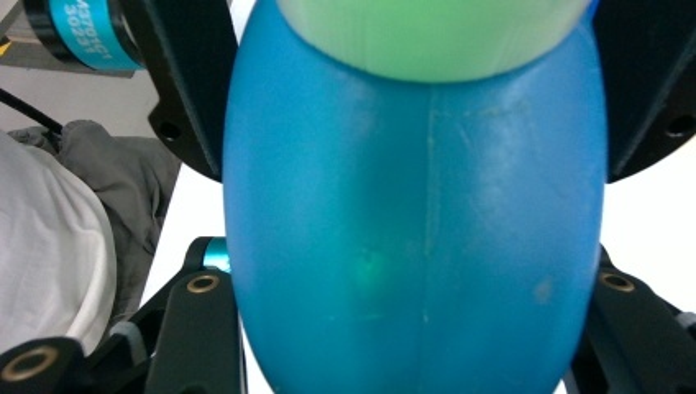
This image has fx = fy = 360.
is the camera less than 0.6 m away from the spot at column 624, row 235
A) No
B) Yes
B
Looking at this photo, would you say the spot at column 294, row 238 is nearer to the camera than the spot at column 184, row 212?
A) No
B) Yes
B
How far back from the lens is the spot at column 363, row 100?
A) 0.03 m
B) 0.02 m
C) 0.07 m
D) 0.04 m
D
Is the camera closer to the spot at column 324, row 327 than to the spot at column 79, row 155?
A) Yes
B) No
A
